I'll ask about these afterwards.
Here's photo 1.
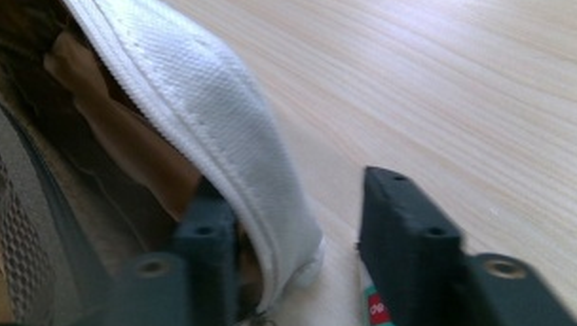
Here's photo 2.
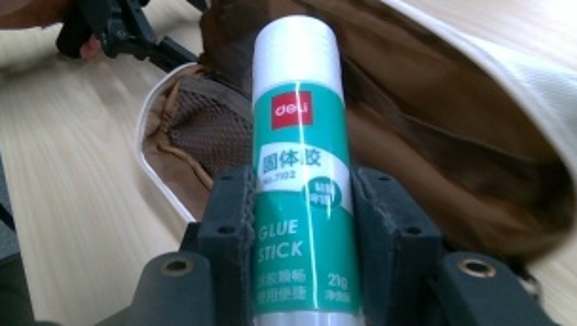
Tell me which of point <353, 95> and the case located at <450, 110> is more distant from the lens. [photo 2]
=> Point <353, 95>
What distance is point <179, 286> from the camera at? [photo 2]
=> 62 millimeters
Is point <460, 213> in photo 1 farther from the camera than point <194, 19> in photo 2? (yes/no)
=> No
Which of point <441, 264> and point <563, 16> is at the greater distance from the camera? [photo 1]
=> Point <563, 16>
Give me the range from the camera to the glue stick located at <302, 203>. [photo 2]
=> 93 millimeters
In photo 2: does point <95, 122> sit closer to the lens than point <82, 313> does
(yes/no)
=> No
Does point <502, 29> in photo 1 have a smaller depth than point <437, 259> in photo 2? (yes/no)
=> No
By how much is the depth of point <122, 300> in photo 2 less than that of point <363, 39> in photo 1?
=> 68 millimeters
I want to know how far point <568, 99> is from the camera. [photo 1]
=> 235 millimeters
